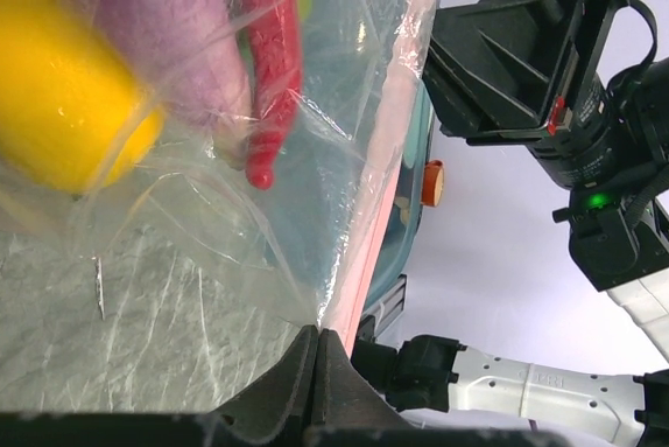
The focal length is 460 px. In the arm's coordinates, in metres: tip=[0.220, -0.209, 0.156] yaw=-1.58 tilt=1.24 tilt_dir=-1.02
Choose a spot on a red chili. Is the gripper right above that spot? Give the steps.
Red chili: pixel (275, 32)
Going straight down, the gripper lands at: (22, 276)
Gap right in the image ≈ 0.034 m
Gap up in the image ≈ 0.095 m
Image right, in the arm's axes = (cos(yaw), sin(yaw)) = (cos(-1.58), sin(-1.58)) = (-0.009, -1.000)
Image up, in the arm's axes = (-sin(yaw), cos(yaw)) = (1.000, -0.009)
Move = gap right * image right + gap up * image up = 0.034 * (-0.009, -1.000) + 0.095 * (1.000, -0.009) = (0.095, -0.035) m
Goal = tip + move = (0.220, -0.209) + (0.095, -0.035) = (0.315, -0.244) m
Distance to move = sqrt(0.095^2 + (-0.035)^2) = 0.101 m
Lined up (within 0.02 m)? 0.101 >= 0.02, so no
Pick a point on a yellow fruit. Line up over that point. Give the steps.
Yellow fruit: pixel (53, 93)
Going straight down, the gripper lands at: (22, 276)
Gap right in the image ≈ -0.013 m, after correcting for the viewing angle (in raw pixels, the point is right of the landing spot)
Gap up in the image ≈ 0.075 m
Image right, in the arm's axes = (cos(yaw), sin(yaw)) = (cos(-1.58), sin(-1.58)) = (-0.009, -1.000)
Image up, in the arm's axes = (-sin(yaw), cos(yaw)) = (1.000, -0.009)
Move = gap right * image right + gap up * image up = -0.013 * (-0.009, -1.000) + 0.075 * (1.000, -0.009) = (0.075, 0.012) m
Goal = tip + move = (0.220, -0.209) + (0.075, 0.012) = (0.295, -0.197) m
Distance to move = sqrt(0.075^2 + 0.012^2) = 0.076 m
Lined up to begin with (within 0.02 m)? 0.076 >= 0.02, so no
